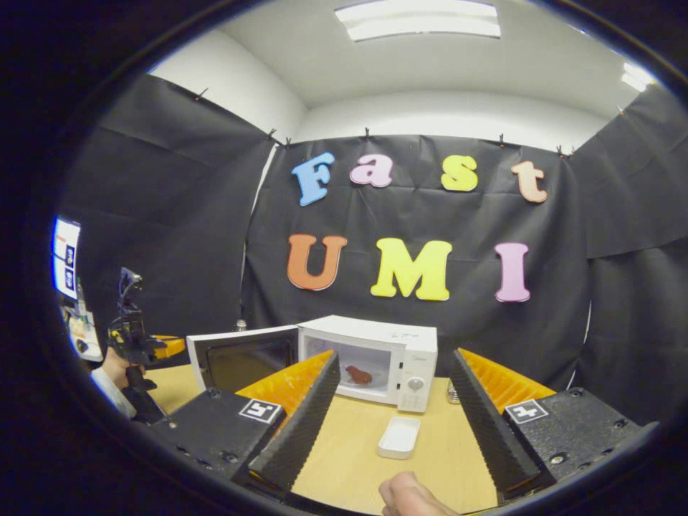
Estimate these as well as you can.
Prompt: Need depth of the open door near (243, 360) from the camera.
[1] 35in
[2] 19in
Response: 2

Prompt: Need depth of pixel (284, 414) from the camera.
[1] 3in
[2] 9in
[3] 5in
[4] 15in
Response: 1

Prompt: Need depth of the microwave near (405, 355) from the camera.
[1] 20in
[2] 10in
Response: 1

Prompt: Need depth of pixel (425, 217) from the camera.
[1] 42in
[2] 89in
[3] 191in
[4] 409in
Response: 1

Prompt: Need depth of pixel (208, 360) from the camera.
[1] 63in
[2] 31in
[3] 15in
[4] 130in
Response: 3

Prompt: Need depth of pixel (523, 203) from the camera.
[1] 34in
[2] 12in
[3] 20in
[4] 7in
Response: 1

Prompt: How much distance separates the camera from pixel (233, 307)?
[1] 76in
[2] 46in
Response: 2

Prompt: Where along the depth axis is pixel (420, 213), counting from the camera?
[1] 24in
[2] 42in
Response: 2

